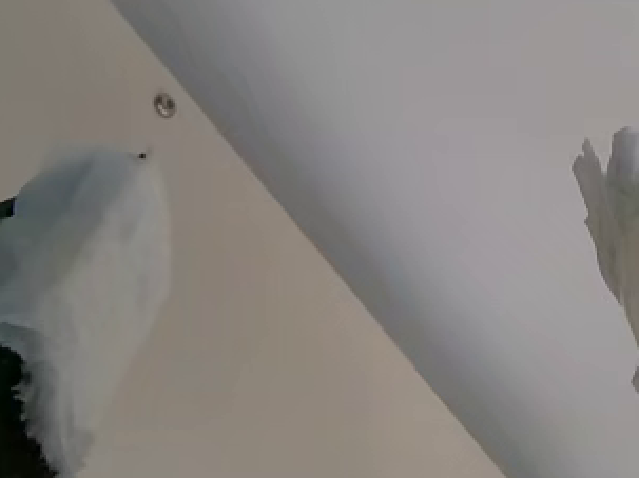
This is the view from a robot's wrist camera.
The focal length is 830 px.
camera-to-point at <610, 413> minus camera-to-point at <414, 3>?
Around 7.5 inches.
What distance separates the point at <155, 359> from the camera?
Around 17.1 inches.
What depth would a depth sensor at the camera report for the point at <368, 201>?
Around 21.8 inches.
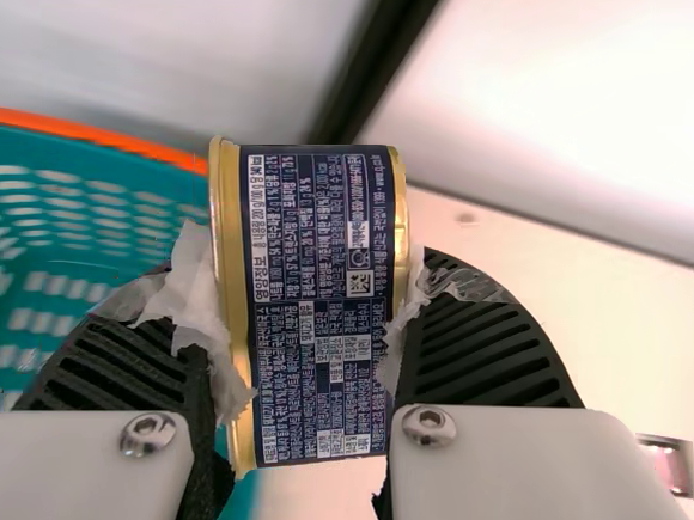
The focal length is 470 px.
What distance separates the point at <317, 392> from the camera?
Around 4.6 inches.
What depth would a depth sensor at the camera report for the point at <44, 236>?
Around 15.3 inches.
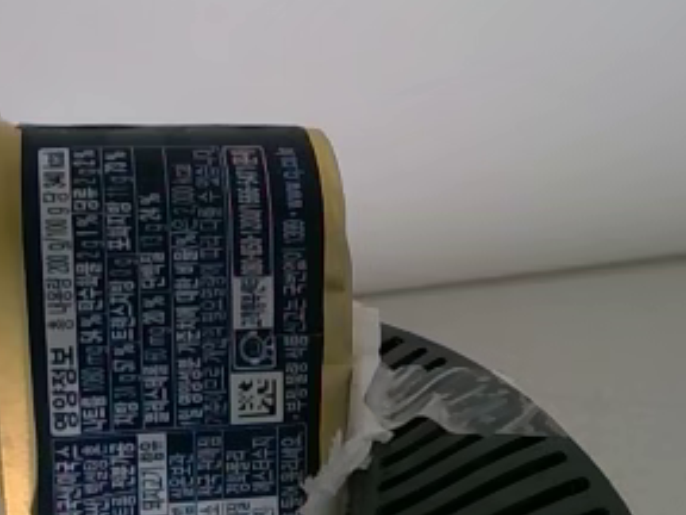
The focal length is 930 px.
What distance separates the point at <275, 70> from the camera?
Around 45.4 inches.
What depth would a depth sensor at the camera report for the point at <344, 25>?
Around 40.4 inches.
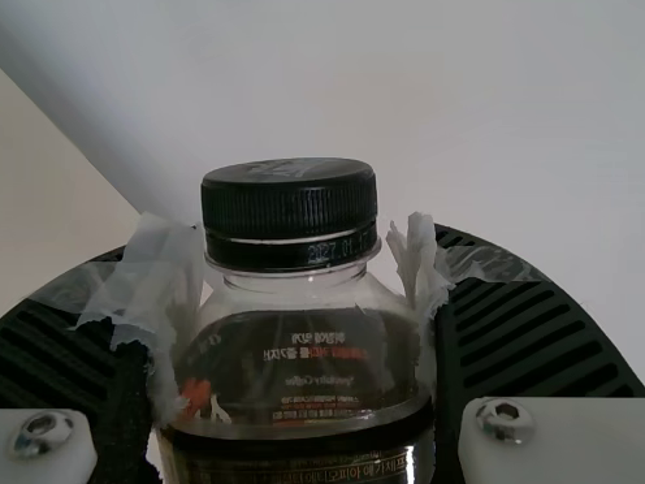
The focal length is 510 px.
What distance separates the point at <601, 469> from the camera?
Around 2.4 inches.
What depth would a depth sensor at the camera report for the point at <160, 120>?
Around 20.4 inches.
